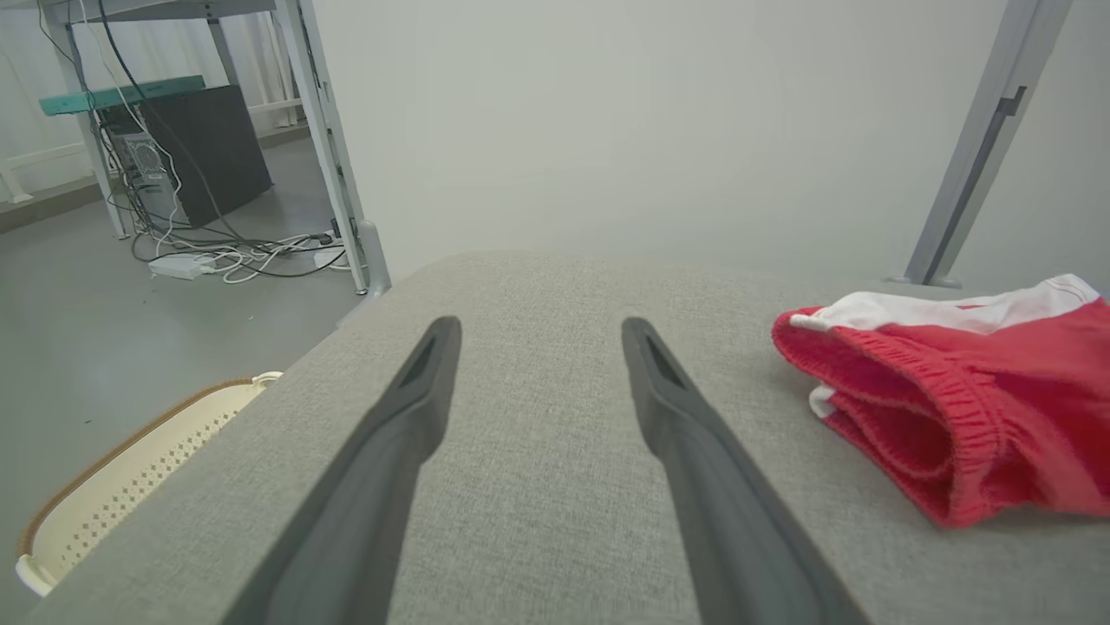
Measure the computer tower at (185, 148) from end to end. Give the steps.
Real size ≈ 46.5 cm
Endpoints: (168, 96), (210, 221)
Apparent size = √((210 - 168)² + (221 - 96)²) = 132 px
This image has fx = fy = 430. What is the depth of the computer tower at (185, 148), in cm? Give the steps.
Distance = focal length × real size / apparent size = 430 × 46.5 / 132 = 151.5 cm
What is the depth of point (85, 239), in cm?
173.5
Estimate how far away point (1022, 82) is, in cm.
48.6
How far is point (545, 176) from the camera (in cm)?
74.6
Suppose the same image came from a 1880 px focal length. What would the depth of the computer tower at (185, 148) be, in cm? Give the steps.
Distance = focal length × real size / apparent size = 1880 × 46.5 / 132 = 662.3 cm
